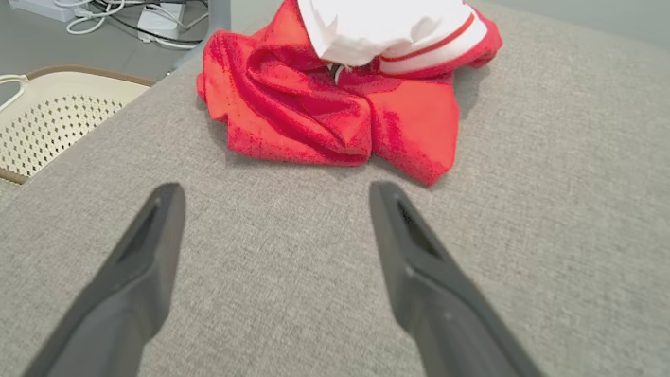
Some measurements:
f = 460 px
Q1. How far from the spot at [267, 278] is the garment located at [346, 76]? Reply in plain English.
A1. The distance is about 10.4 centimetres.

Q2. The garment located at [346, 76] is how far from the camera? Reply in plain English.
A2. 22.7 centimetres or so.

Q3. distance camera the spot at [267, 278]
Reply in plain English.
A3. Maybe 19.3 centimetres.

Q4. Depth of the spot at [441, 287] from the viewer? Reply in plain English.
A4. Approximately 7.7 centimetres.

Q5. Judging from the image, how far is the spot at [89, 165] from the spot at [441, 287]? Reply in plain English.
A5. Somewhere around 22.2 centimetres.

